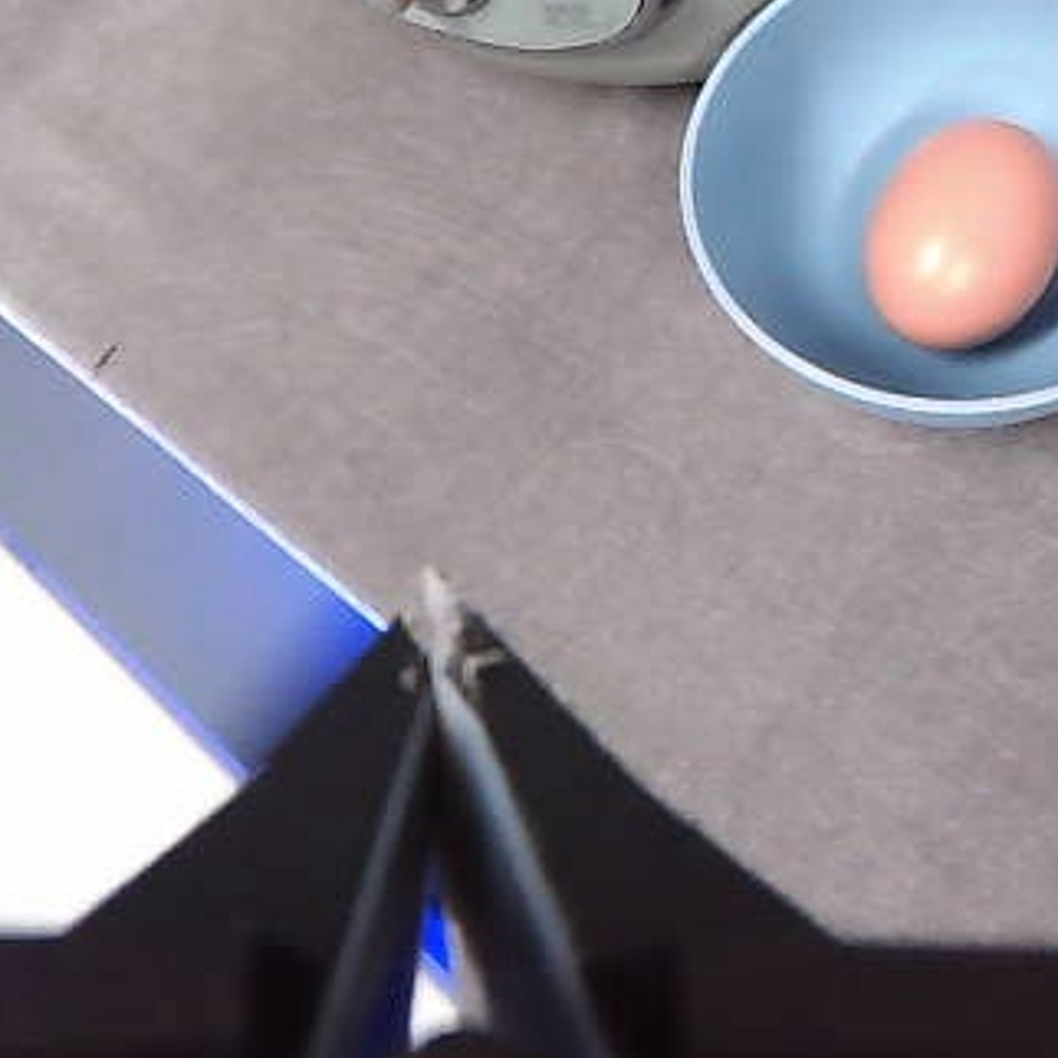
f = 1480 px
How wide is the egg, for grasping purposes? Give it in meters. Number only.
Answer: 0.042
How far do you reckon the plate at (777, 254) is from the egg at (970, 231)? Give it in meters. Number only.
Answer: 0.051
